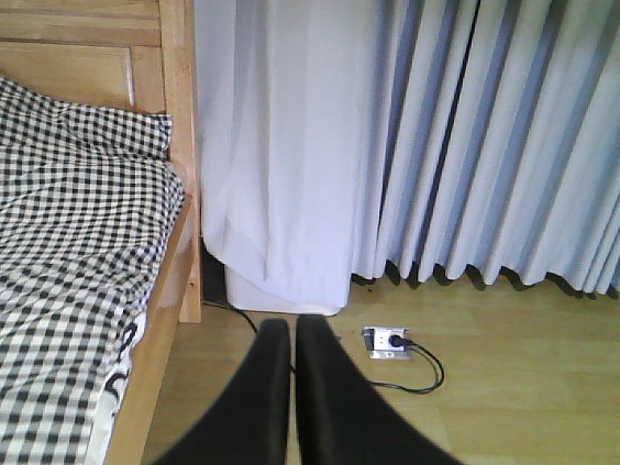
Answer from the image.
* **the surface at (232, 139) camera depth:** 1.3 m
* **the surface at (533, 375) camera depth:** 1.5 m
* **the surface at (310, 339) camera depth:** 0.1 m
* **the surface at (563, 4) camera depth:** 1.3 m
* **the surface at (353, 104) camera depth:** 1.3 m
